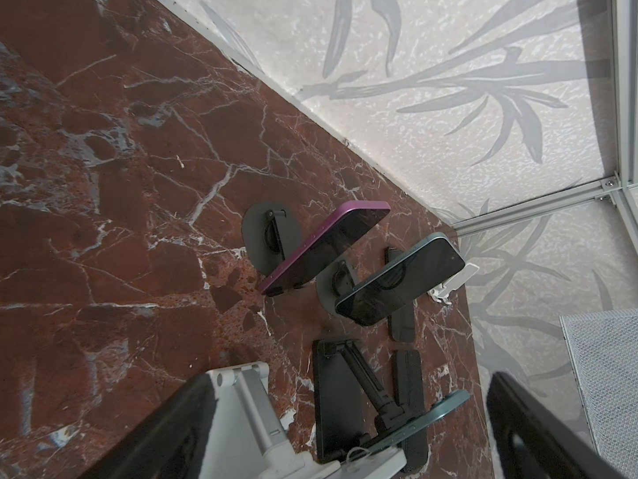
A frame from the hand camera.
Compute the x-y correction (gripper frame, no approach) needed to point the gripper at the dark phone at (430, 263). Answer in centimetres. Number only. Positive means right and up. (8.9, -9.3)
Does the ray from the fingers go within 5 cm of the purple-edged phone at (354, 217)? yep
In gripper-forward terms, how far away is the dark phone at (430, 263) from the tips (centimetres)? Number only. 20.4
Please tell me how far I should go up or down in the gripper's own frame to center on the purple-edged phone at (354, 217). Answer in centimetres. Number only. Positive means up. -2.1
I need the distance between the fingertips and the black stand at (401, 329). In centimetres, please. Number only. 41.6
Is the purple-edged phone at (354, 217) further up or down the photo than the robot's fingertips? up
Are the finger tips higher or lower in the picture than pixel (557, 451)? higher
